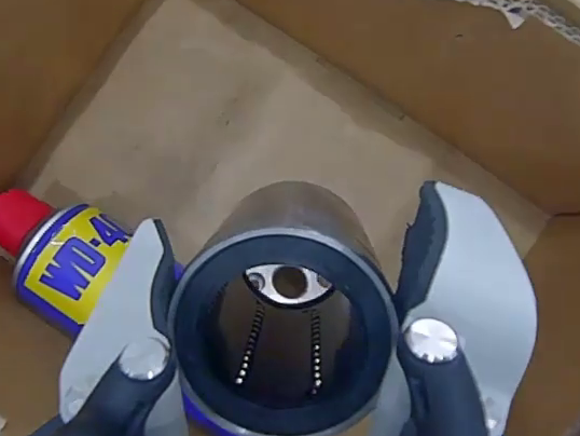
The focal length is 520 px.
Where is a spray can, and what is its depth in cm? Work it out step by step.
Pixel: (66, 253)
Edges: (19, 297), (69, 206)
Apparent size = √((69 − 19)² + (297 − 206)²) = 104 px
Physical size ≈ 5.3 cm
Distance from the camera = focal length × physical size / apparent size = 520 × 5.3 / 104 = 26.5 cm
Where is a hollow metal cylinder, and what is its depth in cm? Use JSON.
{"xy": [306, 264], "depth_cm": 10.1}
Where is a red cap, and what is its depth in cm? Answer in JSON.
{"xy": [13, 213], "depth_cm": 27.5}
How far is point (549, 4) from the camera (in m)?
0.168
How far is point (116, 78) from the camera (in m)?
0.321
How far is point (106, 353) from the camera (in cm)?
9.1
